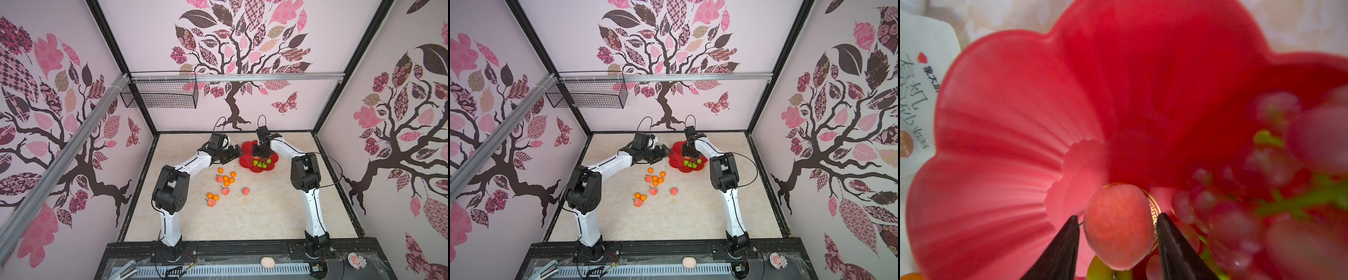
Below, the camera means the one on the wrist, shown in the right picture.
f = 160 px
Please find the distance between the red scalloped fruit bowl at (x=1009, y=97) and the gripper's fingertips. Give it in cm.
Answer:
9 centimeters
